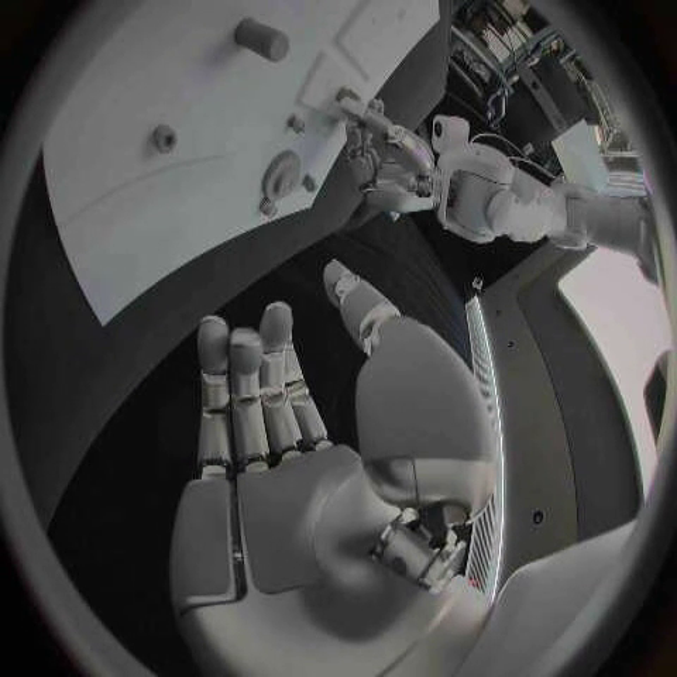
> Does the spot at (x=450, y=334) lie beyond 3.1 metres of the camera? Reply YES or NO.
NO
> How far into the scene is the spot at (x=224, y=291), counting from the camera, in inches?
12.6 inches
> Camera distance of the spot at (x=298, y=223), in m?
0.396 metres
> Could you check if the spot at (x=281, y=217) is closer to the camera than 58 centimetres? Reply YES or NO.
YES
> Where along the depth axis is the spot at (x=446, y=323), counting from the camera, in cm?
161.0 centimetres
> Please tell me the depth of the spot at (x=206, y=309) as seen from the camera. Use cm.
29.7 centimetres
